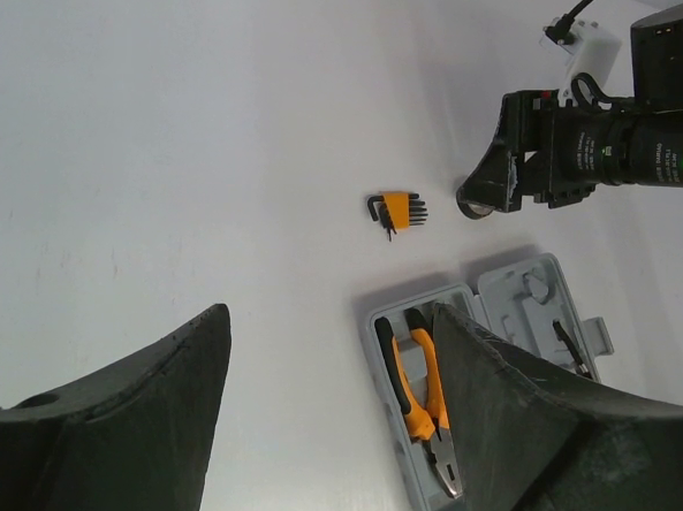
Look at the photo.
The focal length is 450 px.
I want to know how far the pliers at column 422, row 424 is from the spot at column 8, row 14. Answer in a sentence. It may not be in the frame, in which case answer null.
The Euclidean distance from the pliers at column 422, row 424 to the spot at column 8, row 14 measures 18 inches.
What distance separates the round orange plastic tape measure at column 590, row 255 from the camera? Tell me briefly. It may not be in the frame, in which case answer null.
null
How far does the spot at column 270, row 23 lie from the point of view of this shot? Answer in a sentence.
The distance between the lens and the spot at column 270, row 23 is 17 inches.
